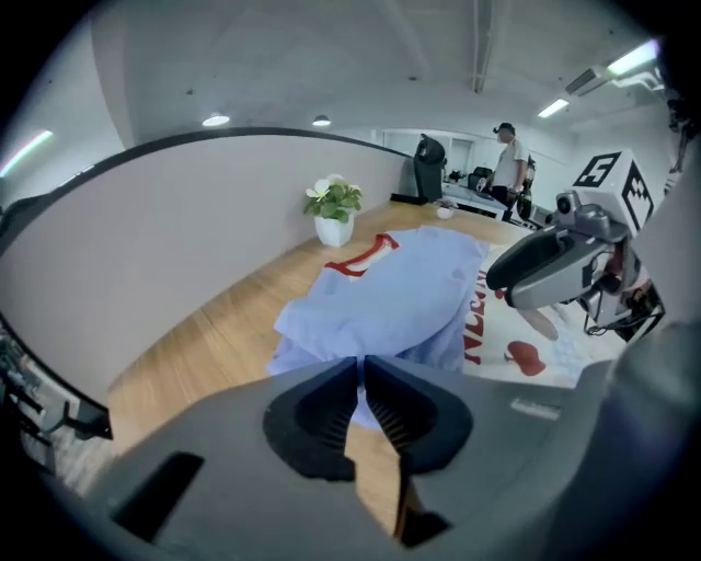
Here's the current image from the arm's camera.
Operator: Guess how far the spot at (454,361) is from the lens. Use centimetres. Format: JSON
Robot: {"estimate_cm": 14.6}
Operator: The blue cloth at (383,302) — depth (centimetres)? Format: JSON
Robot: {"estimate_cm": 21.0}
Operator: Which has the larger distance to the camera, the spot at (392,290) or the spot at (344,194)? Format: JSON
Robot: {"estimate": "spot at (344,194)"}
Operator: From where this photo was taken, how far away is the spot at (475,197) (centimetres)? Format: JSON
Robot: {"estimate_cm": 126.5}
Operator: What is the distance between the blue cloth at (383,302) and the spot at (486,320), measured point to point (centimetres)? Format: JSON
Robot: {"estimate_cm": 14.6}
